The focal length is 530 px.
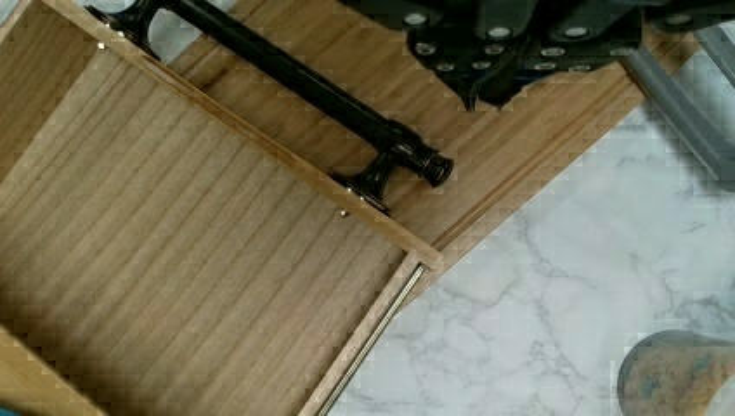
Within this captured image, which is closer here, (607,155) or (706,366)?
(706,366)

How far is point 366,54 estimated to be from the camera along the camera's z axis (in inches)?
18.09

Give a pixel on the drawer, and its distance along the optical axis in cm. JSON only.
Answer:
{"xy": [182, 259], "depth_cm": 44.8}

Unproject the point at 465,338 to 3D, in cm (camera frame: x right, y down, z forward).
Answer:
(7.4, 11.3, 44.3)

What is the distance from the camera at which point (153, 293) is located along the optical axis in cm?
44.7

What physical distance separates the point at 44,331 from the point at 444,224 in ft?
1.146

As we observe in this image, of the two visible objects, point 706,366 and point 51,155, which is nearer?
point 706,366

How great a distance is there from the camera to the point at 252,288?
0.439m

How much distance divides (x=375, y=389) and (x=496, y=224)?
0.169 meters

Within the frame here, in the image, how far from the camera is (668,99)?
40.8cm

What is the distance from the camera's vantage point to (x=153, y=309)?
446 mm

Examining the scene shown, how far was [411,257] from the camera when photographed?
344mm

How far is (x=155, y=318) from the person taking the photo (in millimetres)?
445

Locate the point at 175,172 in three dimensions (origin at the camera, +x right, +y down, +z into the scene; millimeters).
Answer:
(-170, -26, 457)

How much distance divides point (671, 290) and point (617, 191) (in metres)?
0.089

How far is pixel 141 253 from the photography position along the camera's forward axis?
45.2cm

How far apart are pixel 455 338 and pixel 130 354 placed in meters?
0.268
